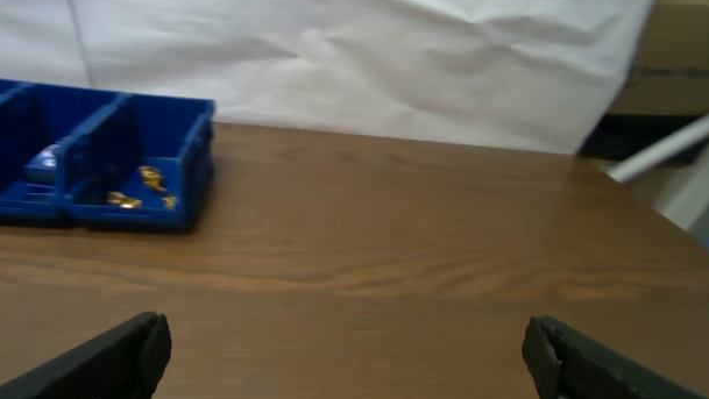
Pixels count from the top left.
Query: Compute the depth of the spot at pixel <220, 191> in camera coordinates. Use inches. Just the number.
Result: 17.2
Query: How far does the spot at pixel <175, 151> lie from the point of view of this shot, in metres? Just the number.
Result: 0.470
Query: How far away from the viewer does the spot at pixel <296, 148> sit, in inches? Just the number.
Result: 21.9
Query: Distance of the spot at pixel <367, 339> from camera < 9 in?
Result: no
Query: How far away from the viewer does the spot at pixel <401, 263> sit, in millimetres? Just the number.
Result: 382
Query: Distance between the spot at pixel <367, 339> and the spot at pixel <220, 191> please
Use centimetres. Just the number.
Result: 24.6
